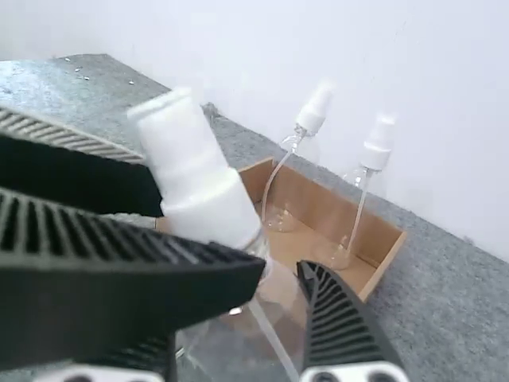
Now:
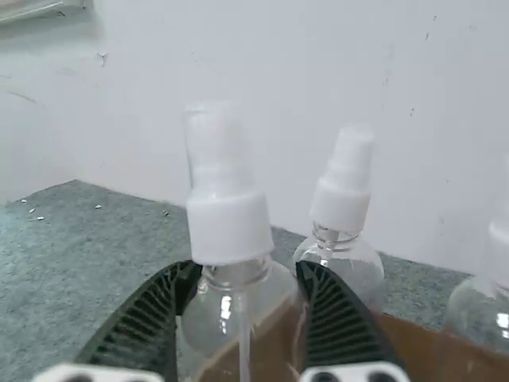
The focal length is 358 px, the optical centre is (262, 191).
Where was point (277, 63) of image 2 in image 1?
[300, 18]
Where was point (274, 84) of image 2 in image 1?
[293, 33]
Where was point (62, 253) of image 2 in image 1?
[111, 109]
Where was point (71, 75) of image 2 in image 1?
out of view
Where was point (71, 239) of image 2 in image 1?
[115, 101]
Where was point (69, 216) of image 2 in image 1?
[109, 84]
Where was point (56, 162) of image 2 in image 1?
[93, 34]
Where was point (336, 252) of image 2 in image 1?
[303, 140]
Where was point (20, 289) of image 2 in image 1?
[86, 124]
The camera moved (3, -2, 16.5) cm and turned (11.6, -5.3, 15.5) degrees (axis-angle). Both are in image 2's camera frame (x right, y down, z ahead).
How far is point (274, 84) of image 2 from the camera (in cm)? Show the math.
Same point in image 1: (293, 33)
Lens distortion: small
Corrected for the turn = (293, 33) rotated by (-11.6, 5.3, -15.5) degrees = (292, 105)
Parallax in y = 105 - 84 = 21 px
Pixels from centre = 105 - 191 = -86 px
Depth = (focal length * move down - pixels from centre * move ahead) / parallax = (358 * (-2) - (-86) * 16.5) / 21 = (-716 - (-1419)) / 21 = 703 / 21 = 33.5 cm
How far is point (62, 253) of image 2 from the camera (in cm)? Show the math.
Same point in image 1: (111, 109)
Lens distortion: small
Corrected for the turn = (111, 109) rotated by (-11.6, 5.3, -15.5) degrees = (144, 220)
Parallax in x = 144 - 62 = 82 px
Pixels from centre = 144 - 262 = -118 px
Depth = (focal length * move right - pixels from centre * move ahead) / parallax = (358 * 3 - (-118) * 16.5) / 82 = (1074 - (-1947)) / 82 = 3021 / 82 = 36.8 cm
